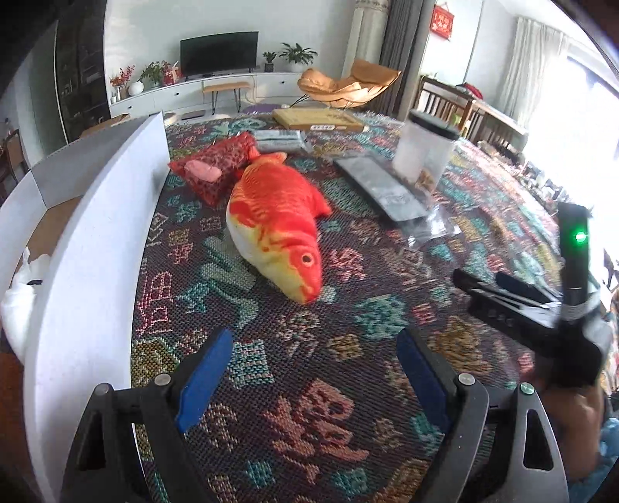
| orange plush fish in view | 1 |
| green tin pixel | not in the image |
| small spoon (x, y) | no small spoon visible |
